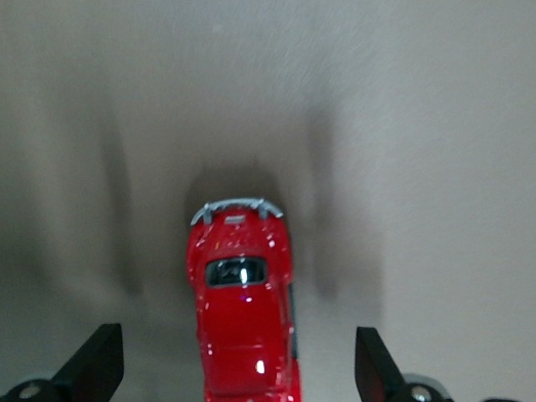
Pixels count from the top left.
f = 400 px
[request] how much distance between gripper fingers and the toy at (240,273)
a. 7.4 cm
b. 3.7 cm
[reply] b. 3.7 cm
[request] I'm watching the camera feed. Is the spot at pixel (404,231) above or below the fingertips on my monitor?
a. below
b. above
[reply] b. above
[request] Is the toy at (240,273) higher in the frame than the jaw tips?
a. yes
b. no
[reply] a. yes
